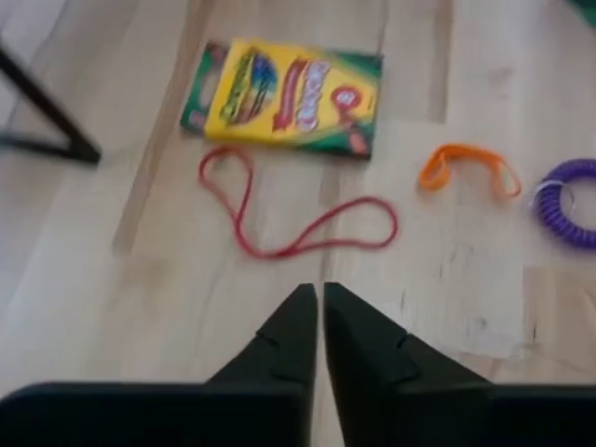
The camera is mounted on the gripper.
If you were aiming the camera, would you swing it left or right to put the purple coil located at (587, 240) dead centre?
(1) left (2) right
Answer: 2
Which direction, right or left, would you tug the purple coil to get it farther from the middle of the image?
(1) left (2) right
Answer: 2
